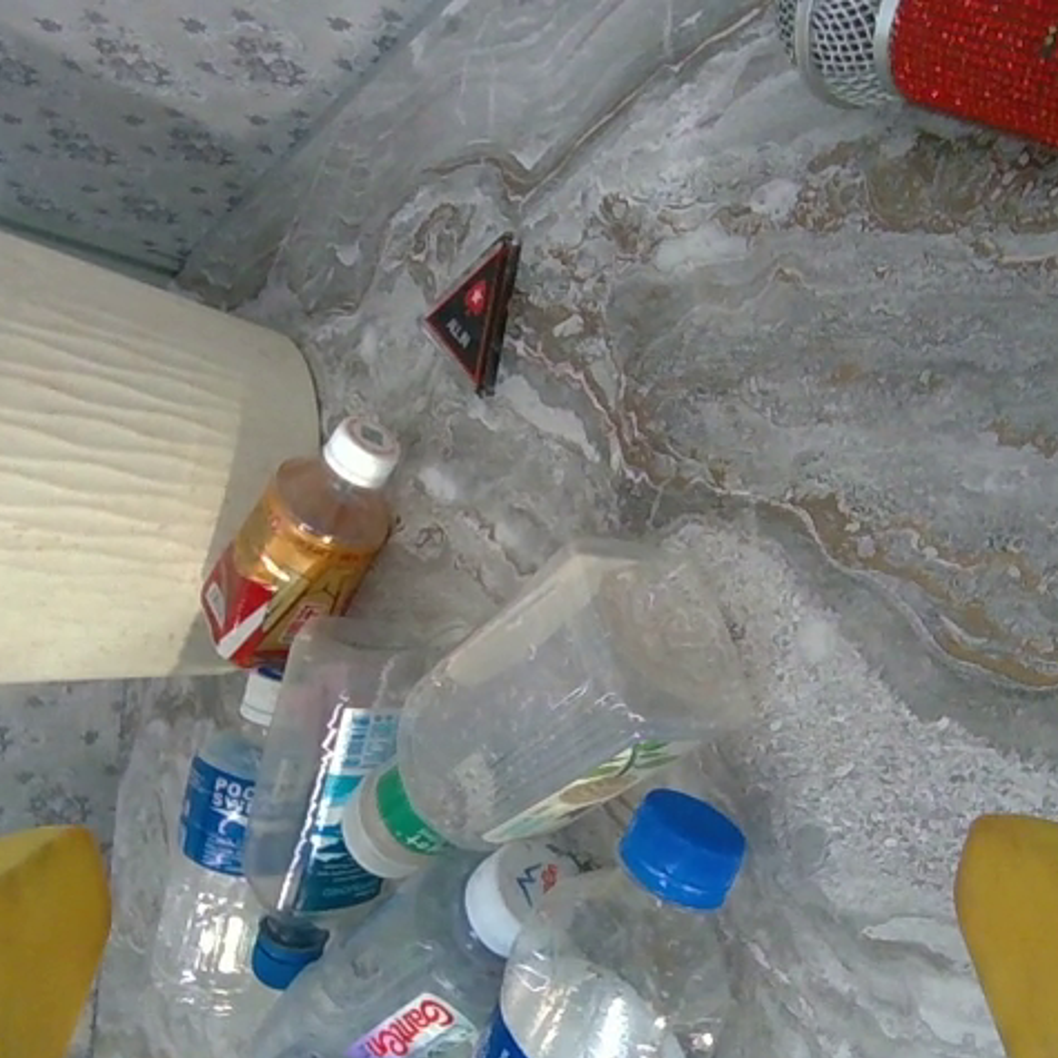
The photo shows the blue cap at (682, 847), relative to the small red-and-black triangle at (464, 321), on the right.
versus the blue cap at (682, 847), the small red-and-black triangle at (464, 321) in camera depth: farther
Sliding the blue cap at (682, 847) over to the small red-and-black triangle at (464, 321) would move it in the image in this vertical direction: up.
